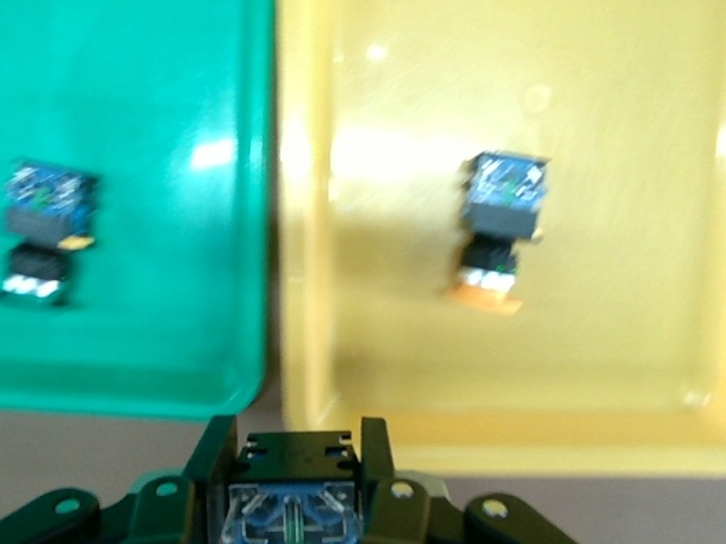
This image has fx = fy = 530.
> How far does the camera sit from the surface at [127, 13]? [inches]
10.8 inches
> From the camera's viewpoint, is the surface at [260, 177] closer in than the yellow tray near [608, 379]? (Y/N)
Y
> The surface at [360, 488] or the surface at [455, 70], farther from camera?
The surface at [455, 70]
